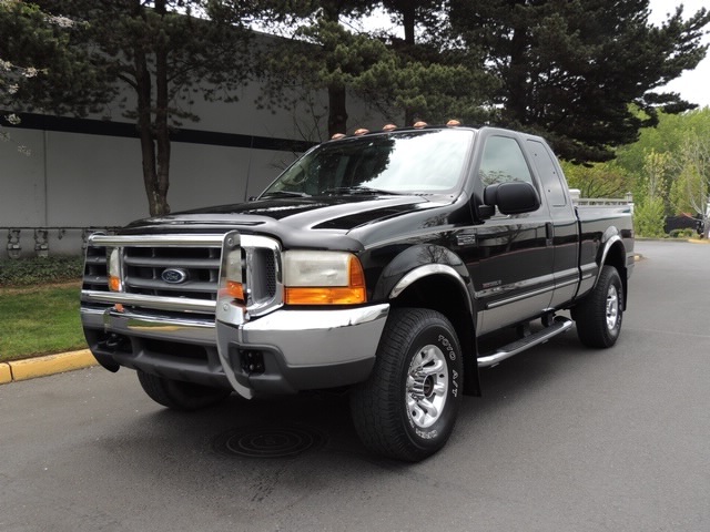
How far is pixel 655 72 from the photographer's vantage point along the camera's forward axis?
1464cm

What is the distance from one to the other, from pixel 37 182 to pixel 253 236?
1066cm

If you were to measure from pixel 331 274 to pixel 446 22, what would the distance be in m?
12.8

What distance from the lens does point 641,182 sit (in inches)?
2355

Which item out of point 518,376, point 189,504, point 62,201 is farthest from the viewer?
point 62,201

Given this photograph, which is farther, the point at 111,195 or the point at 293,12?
the point at 111,195

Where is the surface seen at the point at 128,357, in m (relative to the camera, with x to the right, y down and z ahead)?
(-1.30, 0.52, 3.56)

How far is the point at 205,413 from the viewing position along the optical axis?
179 inches

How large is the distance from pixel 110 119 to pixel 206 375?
10437 mm

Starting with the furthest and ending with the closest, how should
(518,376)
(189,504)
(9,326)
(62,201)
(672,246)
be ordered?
(672,246) → (62,201) → (9,326) → (518,376) → (189,504)

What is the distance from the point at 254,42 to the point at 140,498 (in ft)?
32.9

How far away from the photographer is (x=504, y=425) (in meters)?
4.23

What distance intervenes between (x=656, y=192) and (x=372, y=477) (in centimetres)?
5290

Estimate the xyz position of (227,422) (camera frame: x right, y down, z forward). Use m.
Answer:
(-0.88, 1.09, 4.34)

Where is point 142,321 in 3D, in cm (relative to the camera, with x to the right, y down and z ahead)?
(-117, 31, 343)

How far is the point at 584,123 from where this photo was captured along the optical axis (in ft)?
56.1

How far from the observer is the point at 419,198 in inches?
158

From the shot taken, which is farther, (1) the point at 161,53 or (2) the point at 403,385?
(1) the point at 161,53

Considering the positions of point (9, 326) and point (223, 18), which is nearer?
point (9, 326)

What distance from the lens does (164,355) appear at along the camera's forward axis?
346 centimetres

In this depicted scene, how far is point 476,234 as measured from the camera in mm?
4125

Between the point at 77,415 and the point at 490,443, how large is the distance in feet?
9.83

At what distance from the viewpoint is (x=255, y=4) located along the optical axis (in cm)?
975
